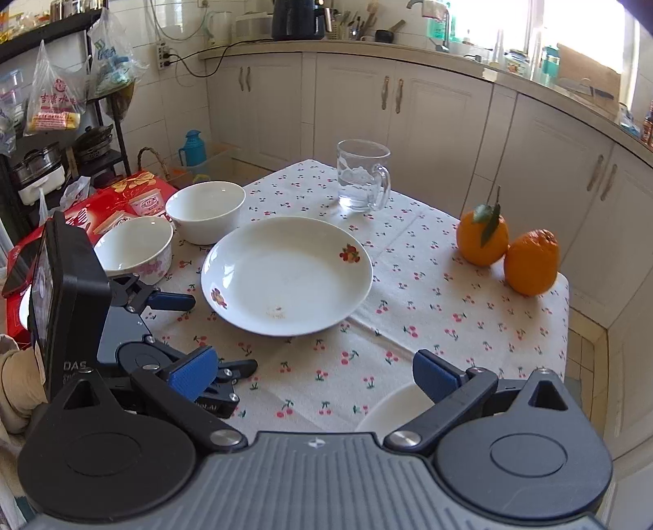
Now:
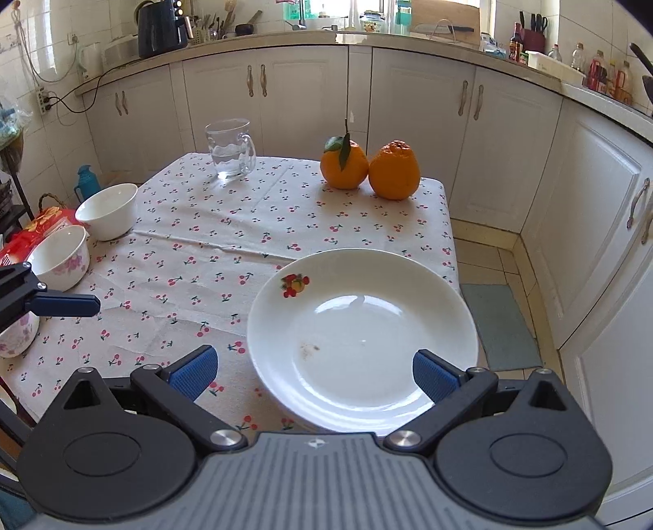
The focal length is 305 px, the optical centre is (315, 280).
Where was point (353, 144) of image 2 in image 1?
[501, 218]
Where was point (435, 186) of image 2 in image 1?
[562, 285]
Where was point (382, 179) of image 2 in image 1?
[519, 270]
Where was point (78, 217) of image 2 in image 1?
[169, 209]
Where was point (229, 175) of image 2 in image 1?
[353, 204]
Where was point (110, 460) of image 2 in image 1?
on the gripper
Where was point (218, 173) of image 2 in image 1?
[339, 198]
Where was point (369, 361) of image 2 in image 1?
hidden
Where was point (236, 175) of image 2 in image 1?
[360, 207]
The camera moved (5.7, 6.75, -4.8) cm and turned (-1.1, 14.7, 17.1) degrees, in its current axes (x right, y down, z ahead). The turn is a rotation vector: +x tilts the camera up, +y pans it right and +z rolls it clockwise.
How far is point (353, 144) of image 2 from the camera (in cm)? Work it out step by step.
Same point in image 1: (501, 218)
Lens distortion: too large to triangulate
Estimated depth ≈ 43.8 cm
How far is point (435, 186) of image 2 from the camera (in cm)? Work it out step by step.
Same point in image 1: (562, 285)
Lens distortion: too large to triangulate
Estimated depth ≈ 49.6 cm
